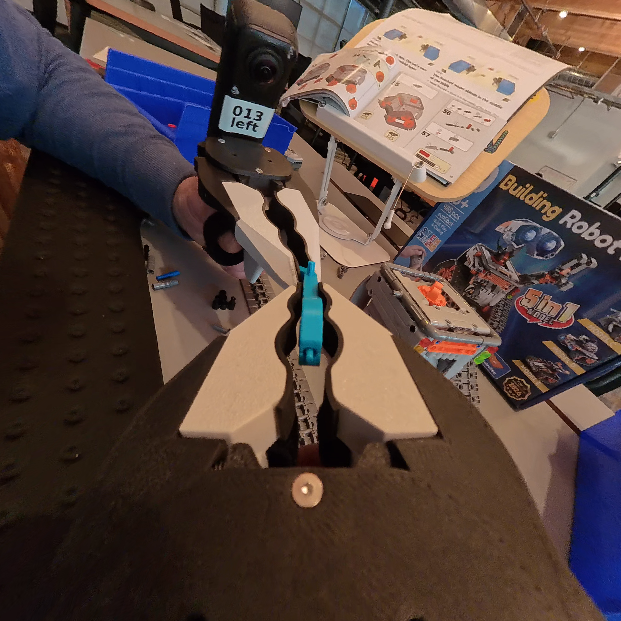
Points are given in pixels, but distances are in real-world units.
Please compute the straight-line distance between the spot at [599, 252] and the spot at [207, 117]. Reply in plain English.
The spot at [599, 252] and the spot at [207, 117] are 571 mm apart.
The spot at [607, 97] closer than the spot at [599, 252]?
no
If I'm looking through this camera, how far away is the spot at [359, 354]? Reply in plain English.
Looking through the camera, the spot at [359, 354] is about 86 mm away.
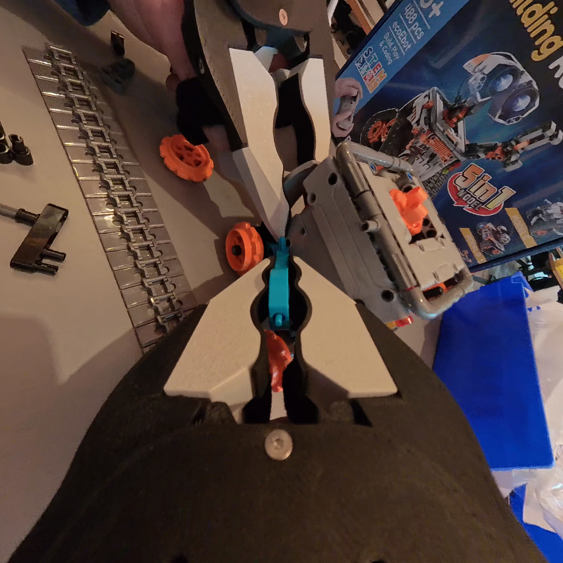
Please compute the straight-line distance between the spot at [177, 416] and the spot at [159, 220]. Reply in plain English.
The spot at [177, 416] and the spot at [159, 220] are 145 mm apart.
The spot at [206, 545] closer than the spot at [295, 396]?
yes
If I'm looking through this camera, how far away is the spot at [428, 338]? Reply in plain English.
Looking through the camera, the spot at [428, 338] is about 332 mm away.
